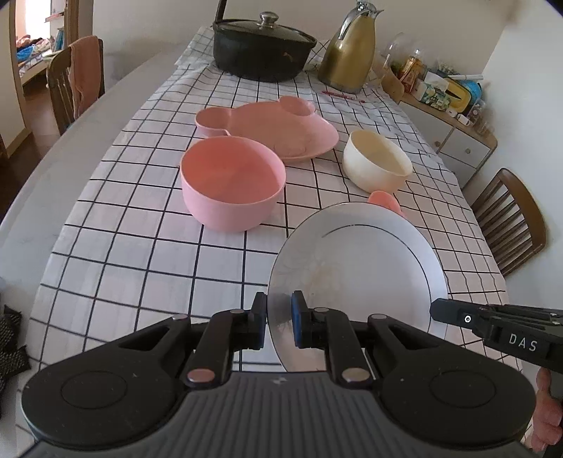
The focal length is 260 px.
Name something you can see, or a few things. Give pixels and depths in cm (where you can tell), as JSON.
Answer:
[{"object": "cream bowl", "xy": [377, 160]}, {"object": "round white plate", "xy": [355, 275], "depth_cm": 18.5}, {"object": "black lidded pot", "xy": [262, 53], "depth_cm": 49.3}, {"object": "cluttered sideboard", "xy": [447, 120], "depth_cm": 81.8}, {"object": "pink bowl", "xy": [232, 183], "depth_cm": 31.1}, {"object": "pink bear-shaped plate", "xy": [278, 129], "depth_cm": 43.0}]

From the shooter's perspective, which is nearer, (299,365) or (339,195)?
(299,365)

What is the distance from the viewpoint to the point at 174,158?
0.334m

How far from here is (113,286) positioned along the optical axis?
211mm

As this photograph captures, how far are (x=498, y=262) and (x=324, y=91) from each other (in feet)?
3.028

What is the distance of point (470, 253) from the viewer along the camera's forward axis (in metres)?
0.374

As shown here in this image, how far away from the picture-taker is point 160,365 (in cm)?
5.9

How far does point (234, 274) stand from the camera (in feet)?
0.834

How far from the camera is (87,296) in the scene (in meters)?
0.197

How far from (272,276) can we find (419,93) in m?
0.999

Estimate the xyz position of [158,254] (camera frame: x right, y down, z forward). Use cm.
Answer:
(-12.1, 2.0, 24.5)

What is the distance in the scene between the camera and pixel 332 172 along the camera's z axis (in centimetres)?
39.5

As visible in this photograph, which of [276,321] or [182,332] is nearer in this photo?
[182,332]

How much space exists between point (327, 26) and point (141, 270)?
1099 millimetres

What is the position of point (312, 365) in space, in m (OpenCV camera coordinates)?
(0.021, 0.080, 0.147)

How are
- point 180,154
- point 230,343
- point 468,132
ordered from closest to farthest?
point 230,343, point 180,154, point 468,132

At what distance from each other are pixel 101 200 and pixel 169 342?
27.1 cm

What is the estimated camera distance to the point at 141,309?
20.8cm
